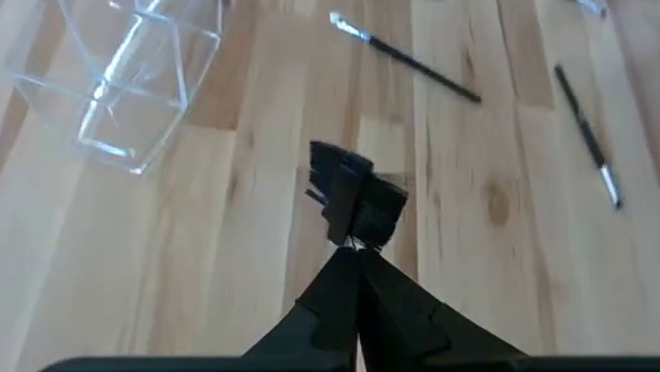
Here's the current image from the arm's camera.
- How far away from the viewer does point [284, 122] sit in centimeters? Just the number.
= 30.5
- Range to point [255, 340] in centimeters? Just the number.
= 23.9
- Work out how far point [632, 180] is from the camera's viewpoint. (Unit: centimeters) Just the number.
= 35.4
